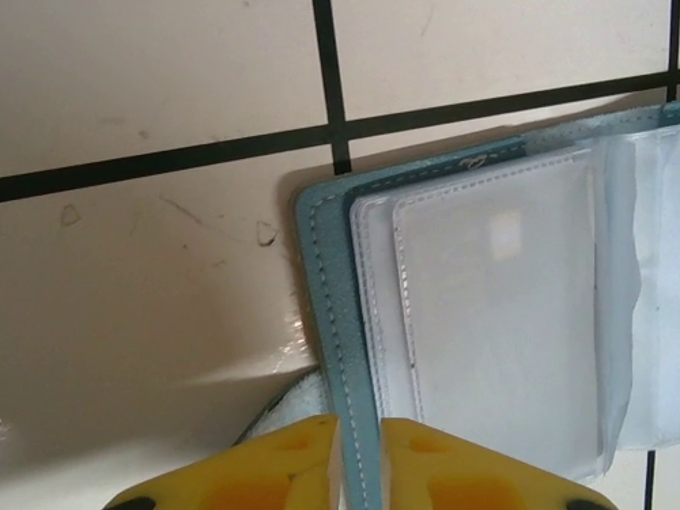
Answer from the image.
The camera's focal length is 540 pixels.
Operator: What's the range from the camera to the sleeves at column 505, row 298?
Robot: 12.4 cm.
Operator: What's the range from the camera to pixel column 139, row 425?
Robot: 10.8 cm.
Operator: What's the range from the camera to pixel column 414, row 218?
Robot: 11.1 cm.
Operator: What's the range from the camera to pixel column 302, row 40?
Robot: 10.2 cm.
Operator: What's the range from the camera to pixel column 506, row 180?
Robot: 11.7 cm.
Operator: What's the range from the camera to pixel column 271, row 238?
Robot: 10.9 cm.
